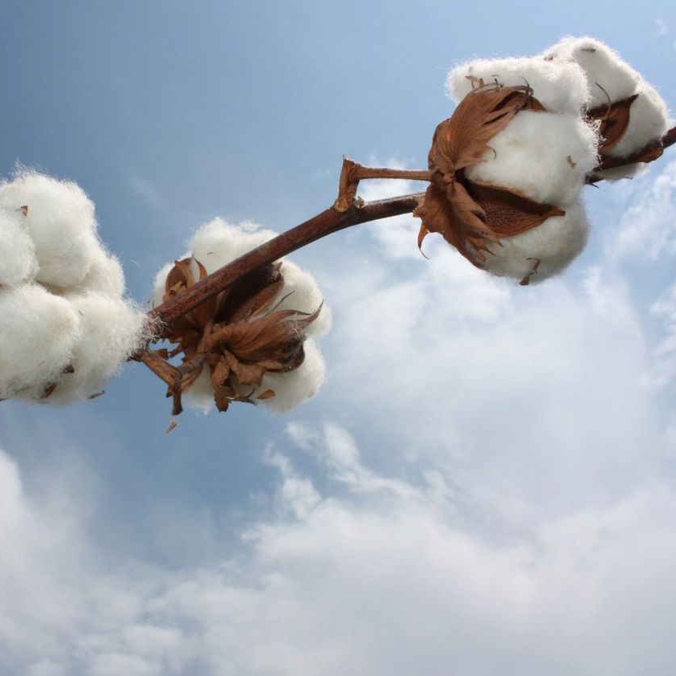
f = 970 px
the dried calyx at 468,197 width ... 4 centimetres
